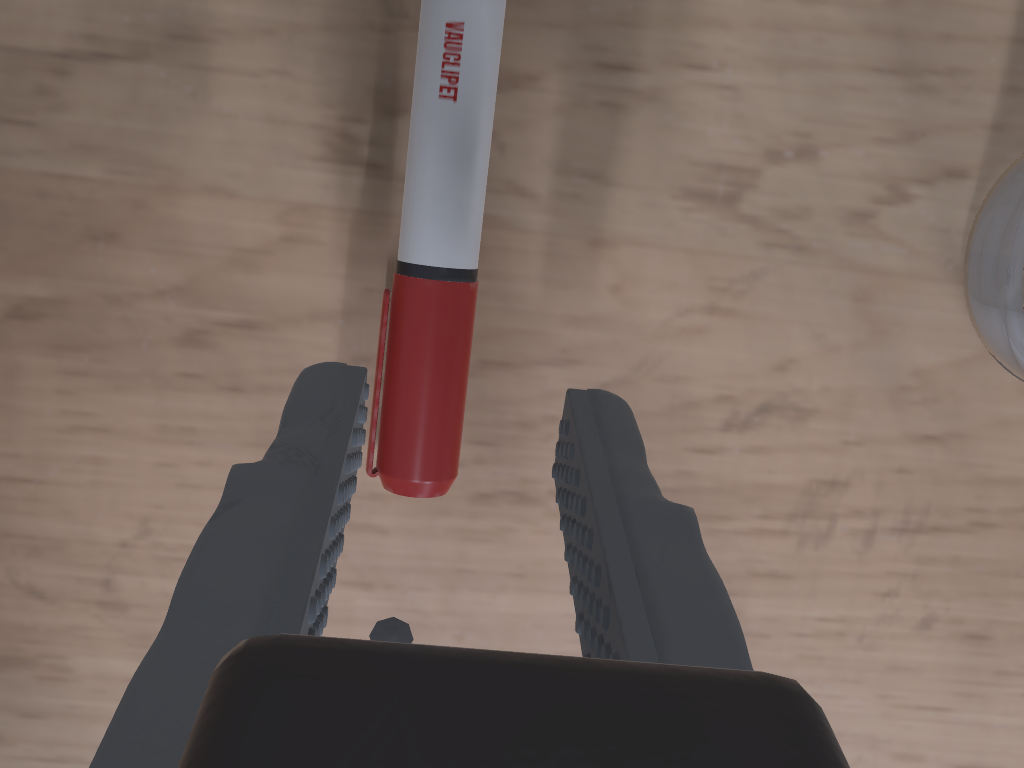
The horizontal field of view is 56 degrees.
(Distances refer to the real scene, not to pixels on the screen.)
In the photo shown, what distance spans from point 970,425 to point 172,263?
0.186 metres

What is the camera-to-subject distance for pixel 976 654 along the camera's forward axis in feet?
0.792

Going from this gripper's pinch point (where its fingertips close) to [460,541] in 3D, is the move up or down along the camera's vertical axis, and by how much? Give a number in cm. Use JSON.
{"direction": "down", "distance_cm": 3.0}

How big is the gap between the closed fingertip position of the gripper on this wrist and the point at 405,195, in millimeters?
56

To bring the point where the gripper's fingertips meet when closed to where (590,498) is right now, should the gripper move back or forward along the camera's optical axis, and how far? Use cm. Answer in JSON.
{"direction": "back", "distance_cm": 3.6}

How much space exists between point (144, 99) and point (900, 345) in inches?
6.90

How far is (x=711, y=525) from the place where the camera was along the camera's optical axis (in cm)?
23.0

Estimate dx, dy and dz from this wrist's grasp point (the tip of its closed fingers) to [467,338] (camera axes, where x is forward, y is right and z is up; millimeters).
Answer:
(36, -1, 16)

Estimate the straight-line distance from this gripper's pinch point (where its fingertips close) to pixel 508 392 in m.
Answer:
0.053

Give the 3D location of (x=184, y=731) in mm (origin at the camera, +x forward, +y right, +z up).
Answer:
(83, -28, -30)

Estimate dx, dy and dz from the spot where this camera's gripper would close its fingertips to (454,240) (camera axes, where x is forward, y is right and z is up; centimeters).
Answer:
(2.8, -0.3, 3.5)

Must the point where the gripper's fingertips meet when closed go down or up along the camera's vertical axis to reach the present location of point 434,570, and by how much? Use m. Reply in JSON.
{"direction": "down", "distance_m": 0.037}

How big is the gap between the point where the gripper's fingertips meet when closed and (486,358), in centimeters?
5.2

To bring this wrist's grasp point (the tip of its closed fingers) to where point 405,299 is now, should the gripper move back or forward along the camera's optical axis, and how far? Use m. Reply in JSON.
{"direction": "forward", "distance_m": 0.031}

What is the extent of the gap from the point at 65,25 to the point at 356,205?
0.225 ft

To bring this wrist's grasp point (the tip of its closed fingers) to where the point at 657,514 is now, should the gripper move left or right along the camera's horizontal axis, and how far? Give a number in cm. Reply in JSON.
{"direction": "right", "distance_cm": 2.8}

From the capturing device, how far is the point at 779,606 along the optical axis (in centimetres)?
23.5

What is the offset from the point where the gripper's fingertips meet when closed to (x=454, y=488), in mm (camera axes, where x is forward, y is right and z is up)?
(56, -5, -18)

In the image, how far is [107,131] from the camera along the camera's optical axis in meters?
0.204

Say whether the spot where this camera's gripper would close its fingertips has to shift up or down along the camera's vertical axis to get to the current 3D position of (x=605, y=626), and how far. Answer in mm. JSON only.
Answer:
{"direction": "down", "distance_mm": 22}
